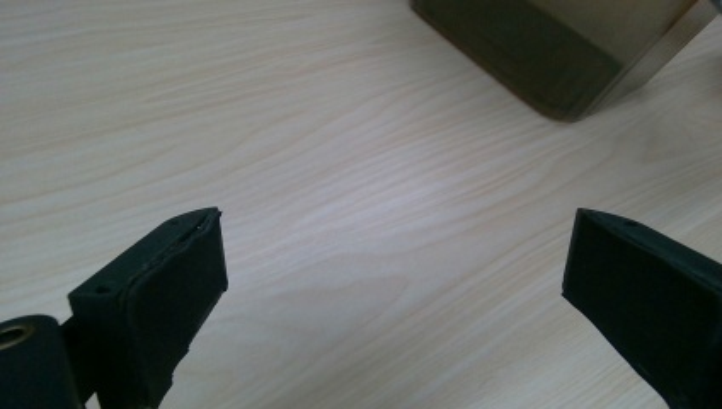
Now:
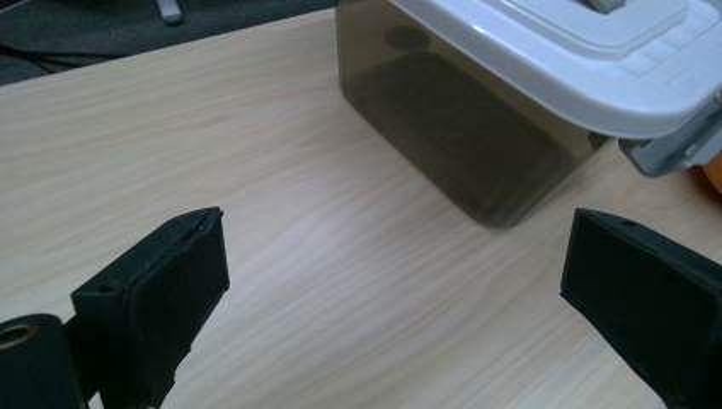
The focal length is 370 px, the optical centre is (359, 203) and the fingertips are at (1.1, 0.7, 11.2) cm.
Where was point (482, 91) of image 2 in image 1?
out of view
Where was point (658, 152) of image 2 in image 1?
out of view
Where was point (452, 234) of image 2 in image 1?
[515, 123]
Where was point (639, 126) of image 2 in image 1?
out of view
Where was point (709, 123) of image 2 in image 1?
out of view
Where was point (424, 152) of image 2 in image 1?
[490, 57]
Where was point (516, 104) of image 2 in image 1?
out of view
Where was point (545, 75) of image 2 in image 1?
out of view
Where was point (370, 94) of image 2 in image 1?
[438, 6]
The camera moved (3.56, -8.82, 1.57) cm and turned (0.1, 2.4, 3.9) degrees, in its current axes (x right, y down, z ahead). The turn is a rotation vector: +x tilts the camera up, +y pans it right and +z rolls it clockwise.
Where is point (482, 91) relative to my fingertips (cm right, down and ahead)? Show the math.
In image 1: out of view, so can't triangulate
Estimated depth: about 20.0 cm
Right of the camera = (x - centre x) * depth / focal length = (482 - 359) * 20.0 / 370 = 6.6 cm
Down from the camera = (y - centre y) * depth / focal length = (91 - 203) * 20.0 / 370 = -6.1 cm
From the fingertips = (right, down, depth) - fingertips = (6.6, -6.1, 20.0) - (1.1, 0.7, 11.2) = (5.5, -6.8, 8.8) cm
Would the fingertips close on that exact spot? no
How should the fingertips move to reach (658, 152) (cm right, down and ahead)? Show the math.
In image 1: out of view, so can't triangulate
Estimated depth: about 17.4 cm
Right of the camera = (x - centre x) * depth / focal length = (658 - 359) * 17.4 / 370 = 14.1 cm
Down from the camera = (y - centre y) * depth / focal length = (152 - 203) * 17.4 / 370 = -2.4 cm
From the fingertips = (right, down, depth) - fingertips = (14.1, -2.4, 17.4) - (1.1, 0.7, 11.2) = (13.0, -3.1, 6.2) cm
Would the fingertips close on that exact spot? no
